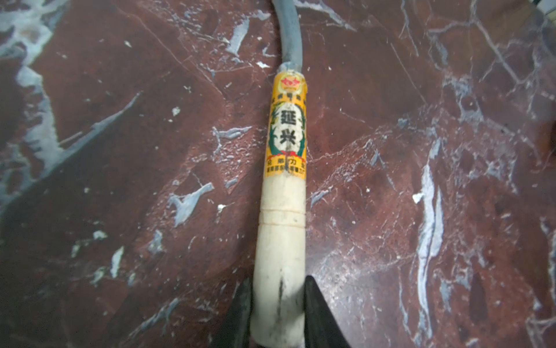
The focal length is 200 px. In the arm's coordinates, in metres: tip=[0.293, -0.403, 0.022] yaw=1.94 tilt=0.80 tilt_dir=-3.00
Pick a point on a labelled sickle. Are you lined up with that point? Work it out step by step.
Labelled sickle: at (280, 229)
Where the gripper would land, going straight down: (277, 283)
Error right in the image: about -0.002 m
Error up in the image: about 0.023 m
Image right, in the arm's axes = (cos(yaw), sin(yaw)) = (cos(1.94), sin(1.94)) = (-0.361, 0.933)
Image up, in the arm's axes = (-sin(yaw), cos(yaw)) = (-0.933, -0.361)
Move = error right * image right + error up * image up = -0.002 * (-0.361, 0.933) + 0.023 * (-0.933, -0.361) = (-0.021, -0.010) m
Target = tip + move = (0.293, -0.403) + (-0.021, -0.010) = (0.272, -0.413) m
Distance to move = sqrt((-0.021)^2 + (-0.010)^2) = 0.023 m
Lined up (within 0.02 m)? 0.023 >= 0.02, so no
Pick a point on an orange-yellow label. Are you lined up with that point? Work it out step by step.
Orange-yellow label: at (285, 126)
Where the gripper would land, going straight down: (277, 283)
Error right in the image: about 0.002 m
Error up in the image: about 0.073 m
Image right, in the arm's axes = (cos(yaw), sin(yaw)) = (cos(1.94), sin(1.94)) = (-0.361, 0.933)
Image up, in the arm's axes = (-sin(yaw), cos(yaw)) = (-0.933, -0.361)
Move = error right * image right + error up * image up = 0.002 * (-0.361, 0.933) + 0.073 * (-0.933, -0.361) = (-0.069, -0.024) m
Target = tip + move = (0.293, -0.403) + (-0.069, -0.024) = (0.224, -0.427) m
Distance to move = sqrt((-0.069)^2 + (-0.024)^2) = 0.073 m
Lined up (within 0.02 m)? 0.073 >= 0.02, so no
